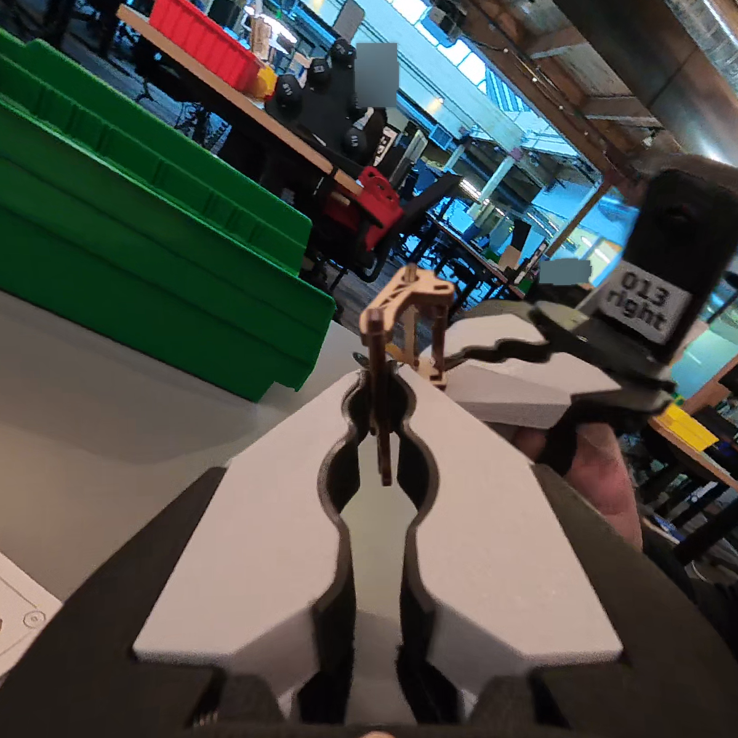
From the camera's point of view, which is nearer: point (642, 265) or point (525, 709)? Point (525, 709)
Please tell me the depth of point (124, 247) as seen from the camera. About 11.7 inches
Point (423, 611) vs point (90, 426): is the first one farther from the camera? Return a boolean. False
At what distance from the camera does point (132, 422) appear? About 10.9 inches
